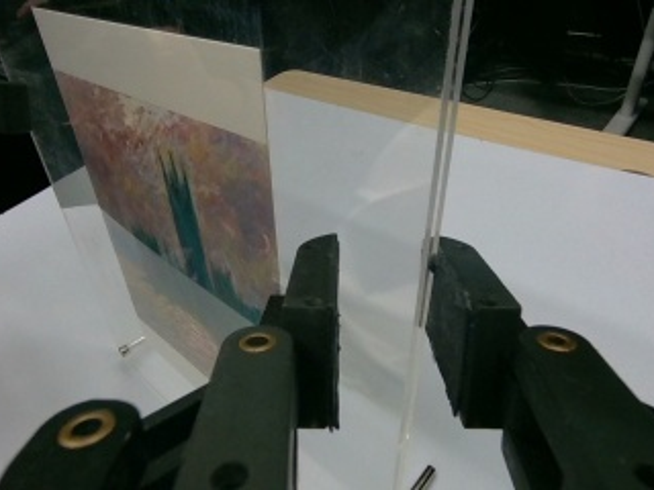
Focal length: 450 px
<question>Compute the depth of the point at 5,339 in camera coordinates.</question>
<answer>37.3 centimeters</answer>
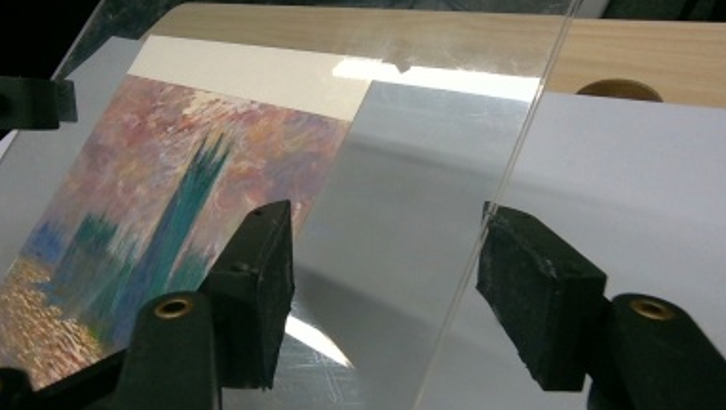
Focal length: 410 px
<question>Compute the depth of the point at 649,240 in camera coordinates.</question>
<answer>18.4 centimeters</answer>
